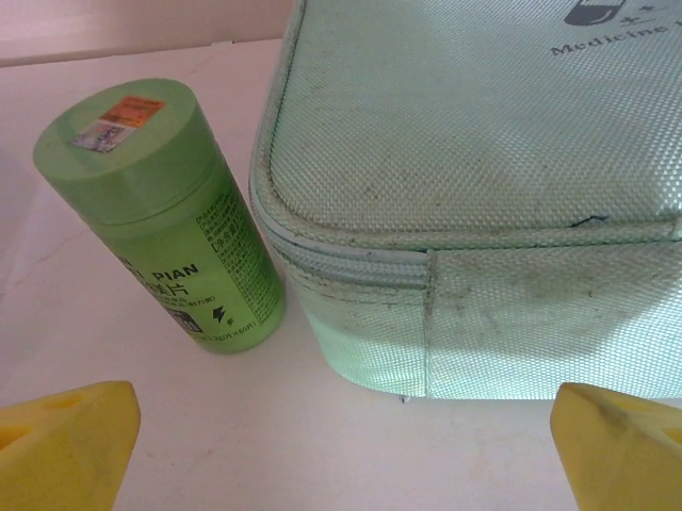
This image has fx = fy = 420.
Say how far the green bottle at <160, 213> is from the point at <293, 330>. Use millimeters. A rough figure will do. It comes to 91 mm.
